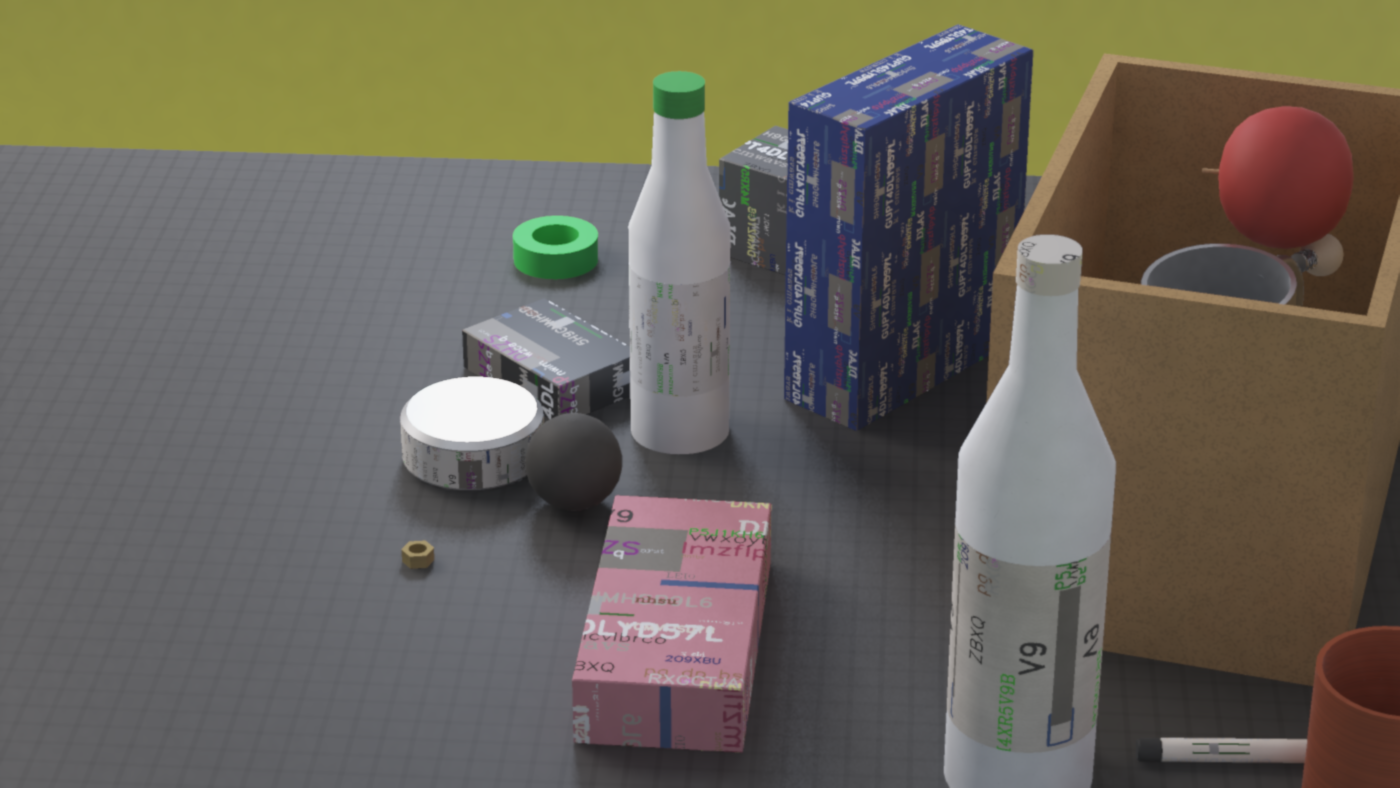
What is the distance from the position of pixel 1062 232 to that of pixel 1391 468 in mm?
268

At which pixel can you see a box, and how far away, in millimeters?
(674, 625), 1670 millimeters

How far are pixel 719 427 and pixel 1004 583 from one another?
413 mm

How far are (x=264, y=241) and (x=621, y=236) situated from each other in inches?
9.58

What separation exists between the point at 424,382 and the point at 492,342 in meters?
0.052

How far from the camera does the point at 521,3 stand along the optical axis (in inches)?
190.02

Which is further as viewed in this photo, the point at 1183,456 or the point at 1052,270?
the point at 1183,456

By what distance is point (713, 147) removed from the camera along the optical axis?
437.3 centimetres

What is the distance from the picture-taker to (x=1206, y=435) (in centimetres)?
164.0

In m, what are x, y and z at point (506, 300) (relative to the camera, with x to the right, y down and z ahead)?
(-0.127, -0.062, 2.079)

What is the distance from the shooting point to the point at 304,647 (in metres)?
1.724

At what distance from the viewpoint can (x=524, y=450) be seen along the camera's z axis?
186.5cm

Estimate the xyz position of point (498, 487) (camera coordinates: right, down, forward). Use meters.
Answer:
(-0.119, 0.055, 1.866)

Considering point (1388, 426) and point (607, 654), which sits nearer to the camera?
point (607, 654)

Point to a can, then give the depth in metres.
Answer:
(469, 434), 1.856 metres

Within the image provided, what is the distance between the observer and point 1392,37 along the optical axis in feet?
15.462

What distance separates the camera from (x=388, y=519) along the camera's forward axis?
1.840m

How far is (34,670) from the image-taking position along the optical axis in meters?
1.704

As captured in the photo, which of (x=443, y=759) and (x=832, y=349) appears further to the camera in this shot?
(x=832, y=349)
